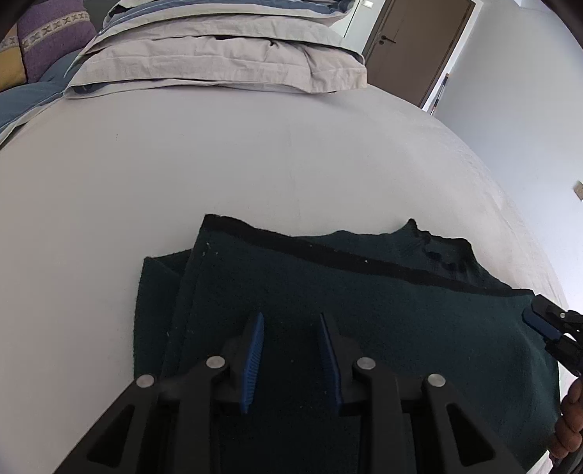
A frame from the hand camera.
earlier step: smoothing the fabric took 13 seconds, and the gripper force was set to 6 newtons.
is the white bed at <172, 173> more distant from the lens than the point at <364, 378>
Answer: yes
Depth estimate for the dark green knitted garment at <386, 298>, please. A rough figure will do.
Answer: 15 cm
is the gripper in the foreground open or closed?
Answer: the gripper is open, with a gap between its two fingers.
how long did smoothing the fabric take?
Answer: 13 seconds
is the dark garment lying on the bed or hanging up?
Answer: lying on the bed
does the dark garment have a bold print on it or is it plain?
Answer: it's plain, with no bold print.
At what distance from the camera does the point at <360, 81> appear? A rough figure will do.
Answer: 42 cm
